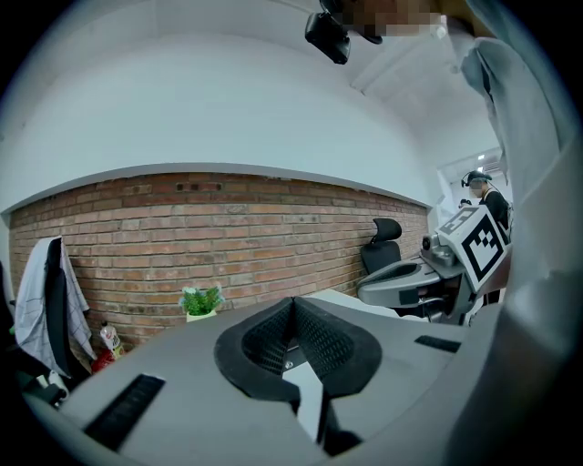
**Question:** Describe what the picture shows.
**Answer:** A wide-angle view of a room with a brick and white wall, a small green plant, a chair with a headrest, clothing draped at the left, and a person in the background at the right.

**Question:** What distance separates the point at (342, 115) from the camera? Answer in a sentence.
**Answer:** The image puts the point at (342, 115) at a depth of 91.0 cm.

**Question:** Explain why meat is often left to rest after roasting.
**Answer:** Resting lets the juices settle back into the meat so that it stays moist when cut.

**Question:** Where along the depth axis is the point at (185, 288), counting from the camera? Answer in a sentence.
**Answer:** The estimated depth of the point at (185, 288) from the camera is 45.8 cm.

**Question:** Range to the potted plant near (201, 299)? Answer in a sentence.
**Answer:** The range from the camera to the potted plant near (201, 299) is 45.9 cm.

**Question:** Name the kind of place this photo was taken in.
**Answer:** An indoor room, like an office or lab.

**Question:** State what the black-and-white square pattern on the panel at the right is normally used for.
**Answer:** It is a marker that helps cameras track position and orientation.

